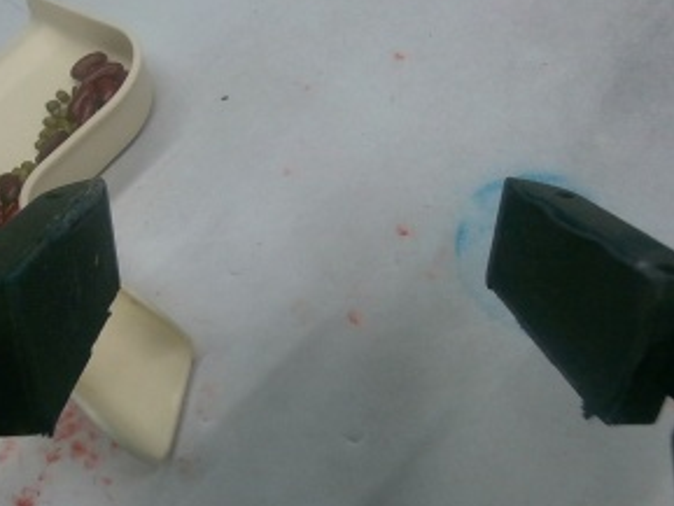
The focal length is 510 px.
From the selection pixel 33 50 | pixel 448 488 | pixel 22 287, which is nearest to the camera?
pixel 22 287

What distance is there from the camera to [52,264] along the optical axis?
7.4 cm

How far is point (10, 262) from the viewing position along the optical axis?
6.7 cm

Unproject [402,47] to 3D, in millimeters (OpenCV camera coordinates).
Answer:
(23, -73, 181)

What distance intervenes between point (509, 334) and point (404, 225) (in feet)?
0.130

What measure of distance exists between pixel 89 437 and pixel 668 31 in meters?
0.210

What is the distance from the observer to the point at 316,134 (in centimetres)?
16.5

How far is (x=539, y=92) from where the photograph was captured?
164 mm

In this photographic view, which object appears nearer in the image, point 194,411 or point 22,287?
point 22,287

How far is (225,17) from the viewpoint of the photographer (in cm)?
20.1

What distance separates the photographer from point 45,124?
0.578 feet

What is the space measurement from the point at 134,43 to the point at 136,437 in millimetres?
130

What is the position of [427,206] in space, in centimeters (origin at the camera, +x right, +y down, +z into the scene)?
(2.5, -1.3, 14.7)

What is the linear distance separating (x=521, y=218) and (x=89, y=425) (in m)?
0.113

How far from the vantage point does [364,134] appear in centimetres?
16.3

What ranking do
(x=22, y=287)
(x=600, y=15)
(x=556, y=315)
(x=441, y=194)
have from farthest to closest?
(x=600, y=15) → (x=441, y=194) → (x=556, y=315) → (x=22, y=287)

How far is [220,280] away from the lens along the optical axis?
141mm

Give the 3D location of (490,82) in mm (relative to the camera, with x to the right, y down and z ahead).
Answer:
(49, -55, 168)

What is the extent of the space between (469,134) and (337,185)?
1.71 inches

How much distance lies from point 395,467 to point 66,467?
8.0 centimetres

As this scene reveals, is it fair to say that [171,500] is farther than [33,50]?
No

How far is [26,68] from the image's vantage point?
0.200 meters

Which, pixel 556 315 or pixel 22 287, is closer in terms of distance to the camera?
pixel 22 287
